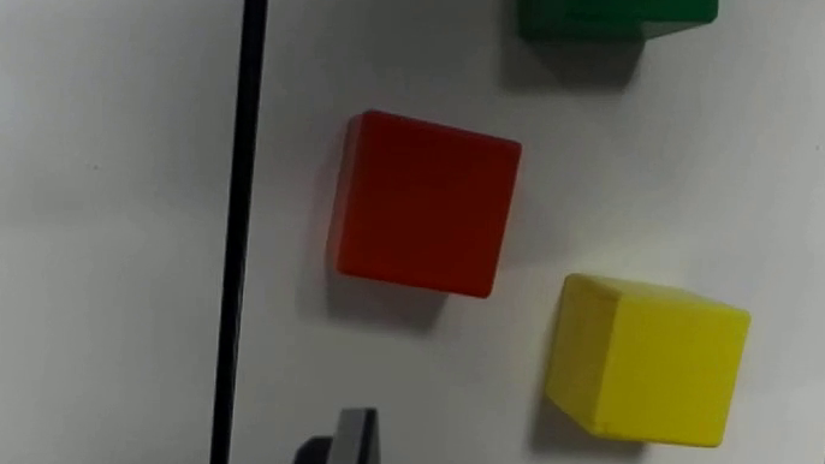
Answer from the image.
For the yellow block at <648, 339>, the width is 6.6 cm.
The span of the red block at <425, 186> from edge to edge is 5.2 cm.
